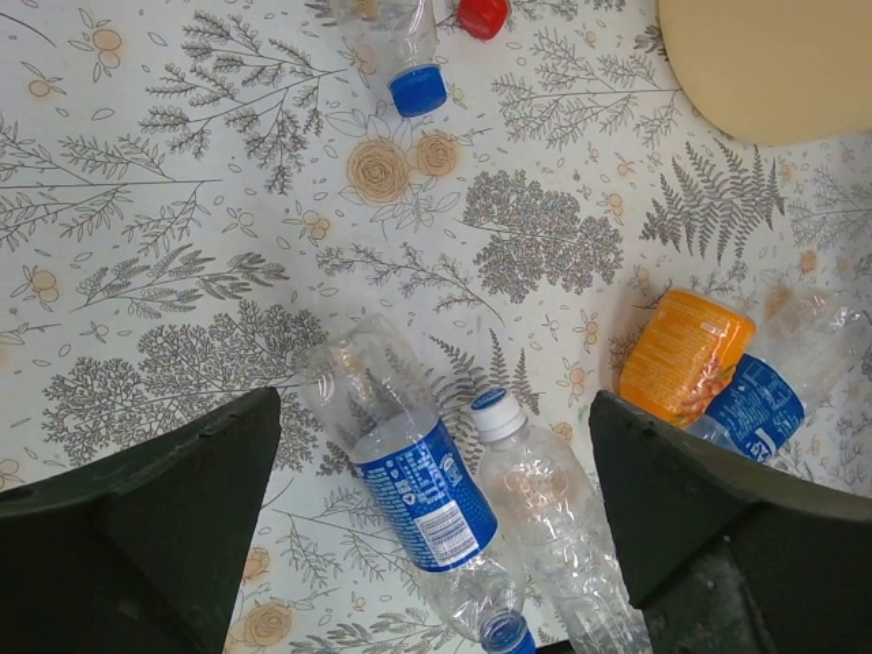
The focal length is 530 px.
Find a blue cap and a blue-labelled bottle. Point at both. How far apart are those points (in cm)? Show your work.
Blue cap: pixel (418, 91), depth ≈ 29.2 cm
Blue-labelled bottle: pixel (364, 384), depth ≈ 29.5 cm
Difference in the image plane ≈ 16.5 cm
Depth difference = 29.5 - 29.2 = 0.3 cm
Distance = √(difference in the image plane² + depth difference²) = √(16.5² + 0.3²) = 16.5 cm
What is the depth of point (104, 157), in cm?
27.9
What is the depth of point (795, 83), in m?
0.340
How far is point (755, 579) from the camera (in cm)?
7.0
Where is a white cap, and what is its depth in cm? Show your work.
Position in the image: (497, 414)
Opposite edges: (485, 392), (507, 436)
Apparent span = √((507 - 485)² + (436 - 392)²) = 49 px
Real span ≈ 3.0 cm
Distance from the camera = focal length · real span / apparent span = 530 · 3.0 / 49 = 32.4 cm
